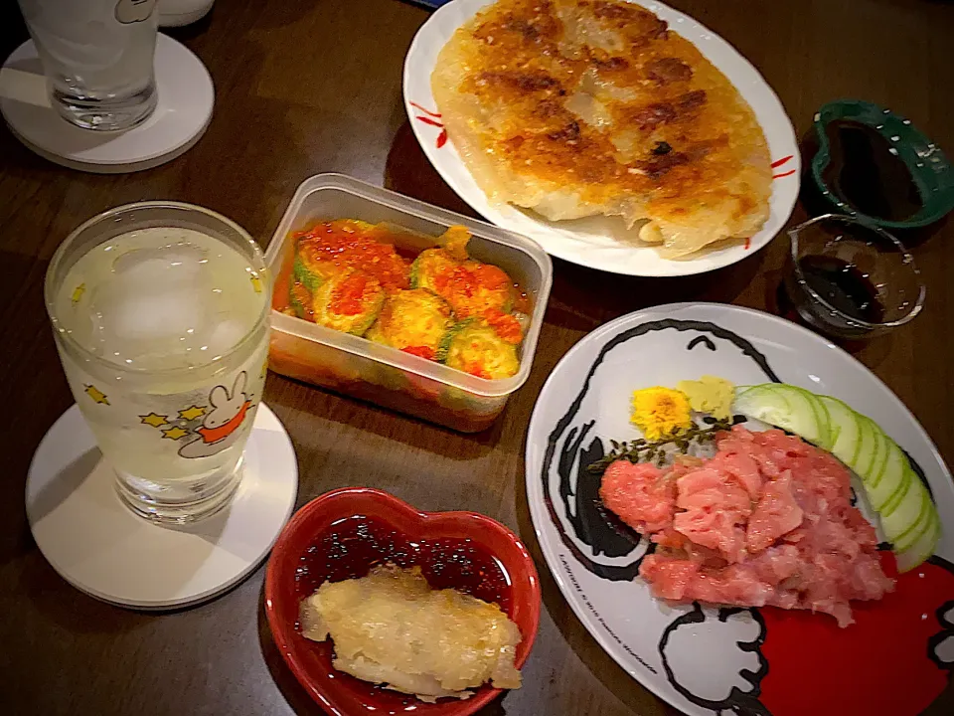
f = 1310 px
Operator: Looking at the picture, what's the actual width of the white round coaster seen at column 141, row 543?
Robot: 95 mm
Operator: Grasp planning: width of the tall drinking glass seen at column 164, row 348?
Robot: 69 mm
Operator: Is the clear plastic container's width bigger than 74 mm? Answer yes or no.
Robot: Yes
Operator: Measure longest side of the pink tuna meat.
Robot: 115 mm
Operator: What's the biggest dimension of the green herb sprig?
Robot: 70 mm
Operator: Tell me the distance from the viewpoint to the green herb sprig.
Robot: 560 mm
